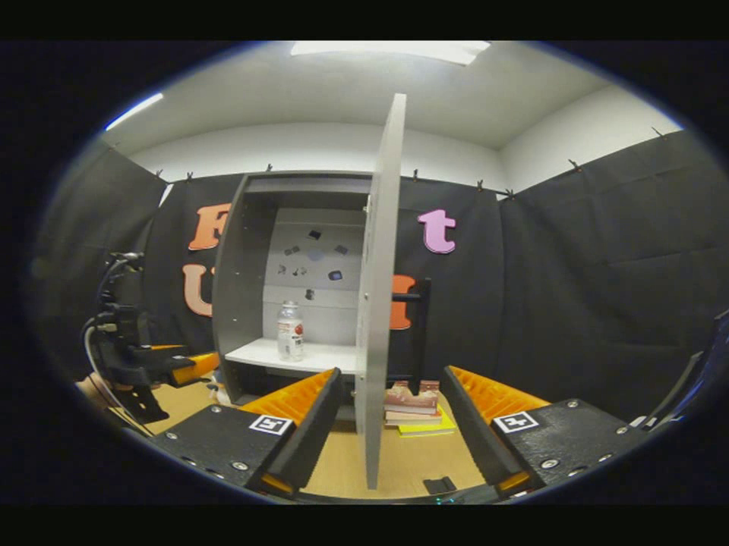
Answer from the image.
- Which is closer: the surface at <248, 254>, the door @ <377, 303>?
- the door @ <377, 303>
- Estimate the real-world distance between the surface at <444, 325> and the bottle @ <289, 330>. I need it in millimeters.
- about 732 mm
- From the camera's point of view, which is nearer: the surface at <484, 273> or the bottle @ <289, 330>?
- the bottle @ <289, 330>
- Give an estimate of the distance between the surface at <484, 273> and the door @ <377, 303>. I need it in millimeters.
- about 1069 mm
- In terms of distance to the camera, which is greater: the surface at <352, 349> or the surface at <348, 457>?
- the surface at <352, 349>
